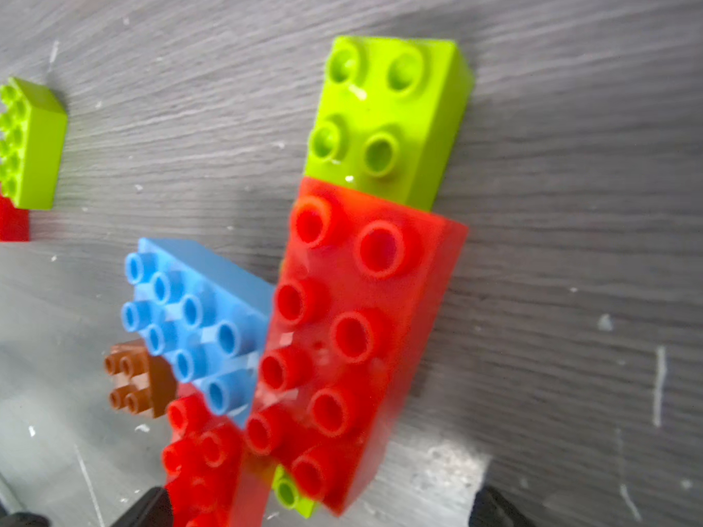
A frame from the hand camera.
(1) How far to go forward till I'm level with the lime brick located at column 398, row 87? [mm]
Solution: 27 mm
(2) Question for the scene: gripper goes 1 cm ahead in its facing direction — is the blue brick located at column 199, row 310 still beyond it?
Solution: yes
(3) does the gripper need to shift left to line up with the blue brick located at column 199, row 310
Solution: yes
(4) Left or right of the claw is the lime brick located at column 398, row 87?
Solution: right
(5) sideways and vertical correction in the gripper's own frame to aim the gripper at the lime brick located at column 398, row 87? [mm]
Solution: right 15 mm / up 94 mm
